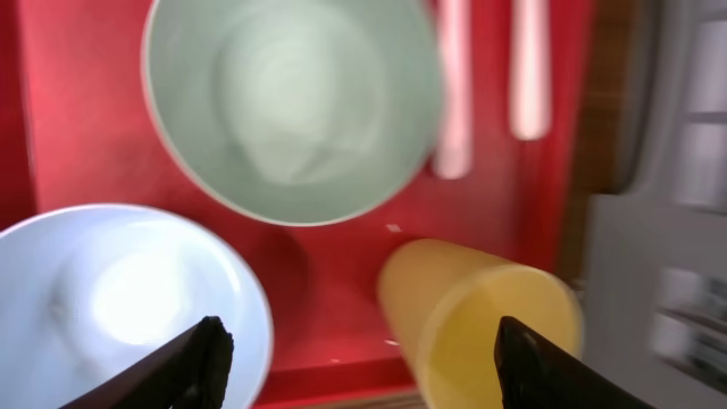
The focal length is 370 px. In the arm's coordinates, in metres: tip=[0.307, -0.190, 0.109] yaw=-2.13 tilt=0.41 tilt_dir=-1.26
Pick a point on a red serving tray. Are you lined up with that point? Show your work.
Red serving tray: at (84, 155)
Spot straight below the gripper: (306, 235)
Error right in the image ≈ -0.104 m
Error up in the image ≈ 0.044 m
Image right, in the arm's axes = (cos(yaw), sin(yaw)) = (cos(-2.13), sin(-2.13)) = (-0.531, -0.848)
Image up, in the arm's axes = (-sin(yaw), cos(yaw)) = (0.848, -0.531)
Move = error right × image right + error up × image up = -0.104 × (-0.531, -0.848) + 0.044 × (0.848, -0.531) = (0.093, 0.065) m
Target = tip + move = (0.307, -0.190) + (0.093, 0.065) = (0.400, -0.125) m
Distance to move = √(0.093² + 0.065²) = 0.113 m
Lined up (within 0.02 m)? 0.113 ≥ 0.02, so no
